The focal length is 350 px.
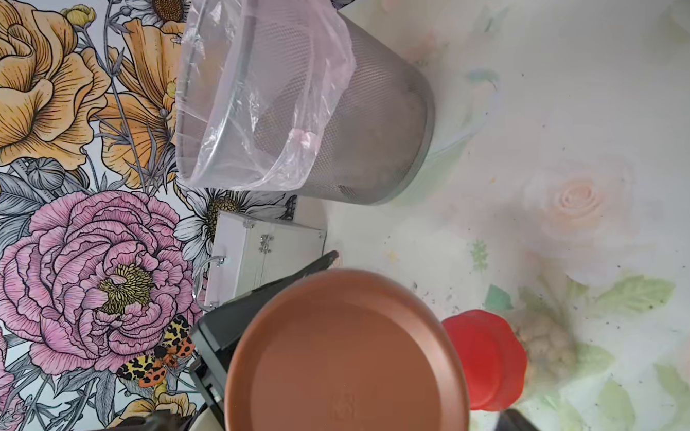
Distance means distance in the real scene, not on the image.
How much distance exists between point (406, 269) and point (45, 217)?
601mm

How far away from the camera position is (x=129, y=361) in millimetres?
668

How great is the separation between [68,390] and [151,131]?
472 mm

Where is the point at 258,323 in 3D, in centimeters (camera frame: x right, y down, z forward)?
(-2.8, 3.2, 10.7)

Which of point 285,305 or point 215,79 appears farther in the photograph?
point 215,79

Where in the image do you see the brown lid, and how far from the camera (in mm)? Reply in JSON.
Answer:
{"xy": [347, 397], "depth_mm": 104}

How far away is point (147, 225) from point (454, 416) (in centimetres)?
69.6

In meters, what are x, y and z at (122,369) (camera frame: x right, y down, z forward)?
(-0.441, 0.285, 0.662)

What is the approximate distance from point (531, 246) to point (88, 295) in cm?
71.8

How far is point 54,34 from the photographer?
550mm

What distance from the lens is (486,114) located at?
430 millimetres

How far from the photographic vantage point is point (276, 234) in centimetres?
59.1

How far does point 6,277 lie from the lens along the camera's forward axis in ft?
1.791

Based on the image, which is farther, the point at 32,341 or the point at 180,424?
the point at 180,424

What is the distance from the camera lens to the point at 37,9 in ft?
1.755

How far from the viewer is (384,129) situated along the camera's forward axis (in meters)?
0.440

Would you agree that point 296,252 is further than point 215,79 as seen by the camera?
Yes

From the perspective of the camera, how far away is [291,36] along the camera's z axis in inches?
12.95
